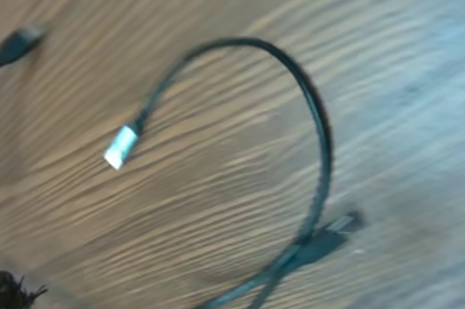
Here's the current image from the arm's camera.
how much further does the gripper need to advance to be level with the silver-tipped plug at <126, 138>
The gripper's remaining advance to be level with the silver-tipped plug at <126, 138> is 0.211 meters.
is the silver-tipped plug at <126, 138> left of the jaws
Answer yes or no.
yes
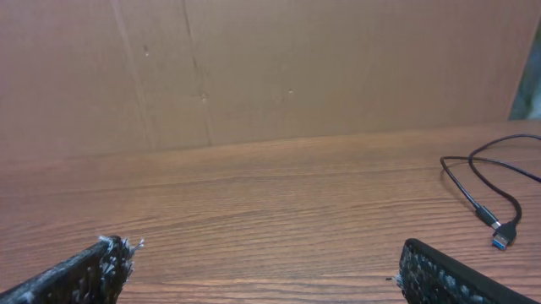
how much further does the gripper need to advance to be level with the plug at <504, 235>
The gripper's remaining advance to be level with the plug at <504, 235> is 0.167 meters.
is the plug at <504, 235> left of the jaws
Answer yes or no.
no
